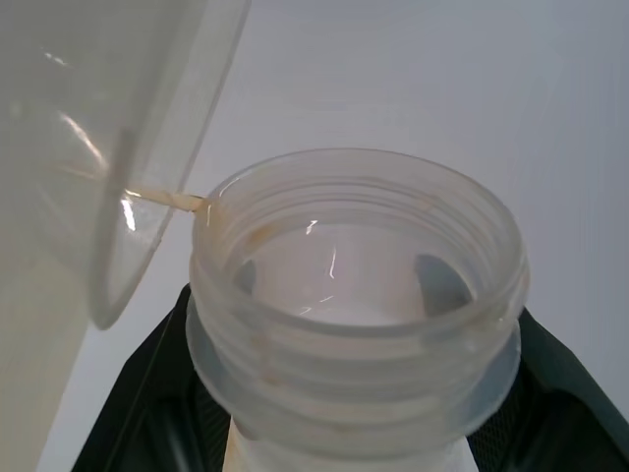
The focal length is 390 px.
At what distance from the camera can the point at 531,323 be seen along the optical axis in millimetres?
73

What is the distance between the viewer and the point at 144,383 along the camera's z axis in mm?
62

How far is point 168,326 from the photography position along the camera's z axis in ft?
0.228

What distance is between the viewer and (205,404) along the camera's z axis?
0.214 ft

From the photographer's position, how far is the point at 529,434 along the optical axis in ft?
0.208

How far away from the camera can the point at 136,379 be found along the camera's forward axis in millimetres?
63

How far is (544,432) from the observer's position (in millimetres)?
62

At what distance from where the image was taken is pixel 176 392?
6.1cm

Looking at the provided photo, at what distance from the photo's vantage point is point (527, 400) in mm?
63
